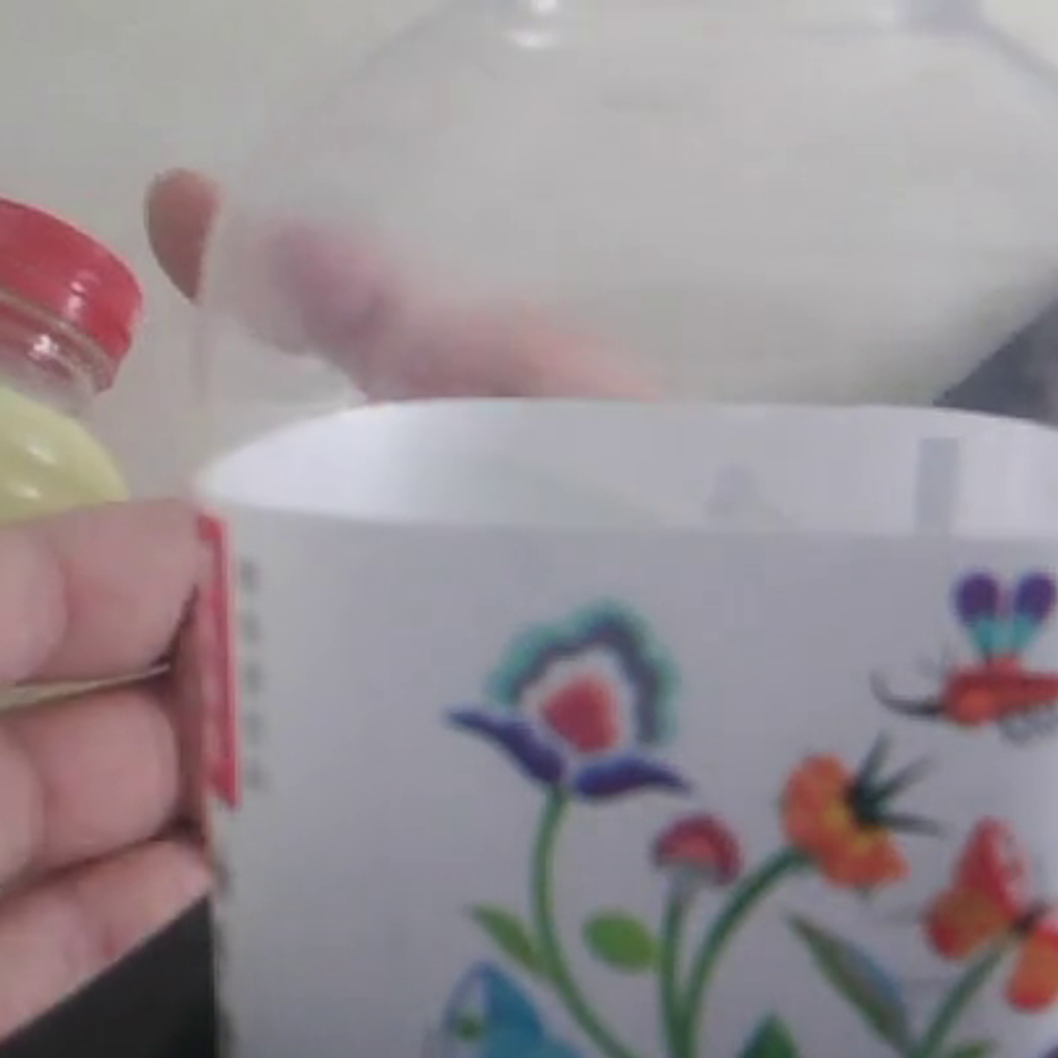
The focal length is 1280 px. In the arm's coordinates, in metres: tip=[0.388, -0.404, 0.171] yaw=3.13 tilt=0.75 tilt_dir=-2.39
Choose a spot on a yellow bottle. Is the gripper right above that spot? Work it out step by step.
Yellow bottle: at (6, 327)
Spot straight below the gripper: (174, 814)
Offset right in the image ≈ -0.044 m
Offset up in the image ≈ 0.088 m
Image right, in the arm's axes = (cos(yaw), sin(yaw)) = (cos(3.13), sin(3.13)) = (-1.000, 0.012)
Image up, in the arm's axes = (-sin(yaw), cos(yaw)) = (-0.012, -1.000)
Move = offset right × image right + offset up × image up = -0.044 × (-1.000, 0.012) + 0.088 × (-0.012, -1.000) = (0.043, -0.089) m
New position = tip + move = (0.388, -0.404) + (0.043, -0.089) = (0.431, -0.493) m
Length of the move = √(0.043² + (-0.089)²) = 0.099 m
Lined up (within 0.02 m)? 0.099 ≥ 0.02, so no
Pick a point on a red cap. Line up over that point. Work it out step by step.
Red cap: at (6, 246)
Spot straight below the gripper: (174, 814)
Offset right in the image ≈ -0.044 m
Offset up in the image ≈ 0.103 m
Image right, in the arm's axes = (cos(yaw), sin(yaw)) = (cos(3.13), sin(3.13)) = (-1.000, 0.012)
Image up, in the arm's axes = (-sin(yaw), cos(yaw)) = (-0.012, -1.000)
Move = offset right × image right + offset up × image up = -0.044 × (-1.000, 0.012) + 0.103 × (-0.012, -1.000) = (0.043, -0.104) m
New position = tip + move = (0.388, -0.404) + (0.043, -0.104) = (0.431, -0.508) m
Length of the move = √(0.043² + (-0.104)²) = 0.113 m
Already lined up (within 0.02 m)? 0.113 ≥ 0.02, so no
